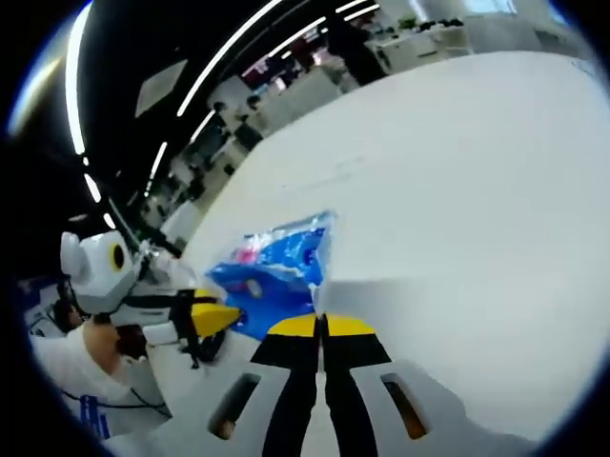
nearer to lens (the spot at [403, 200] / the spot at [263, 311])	the spot at [263, 311]
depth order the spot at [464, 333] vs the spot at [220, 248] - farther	the spot at [220, 248]
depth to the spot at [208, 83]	327 cm
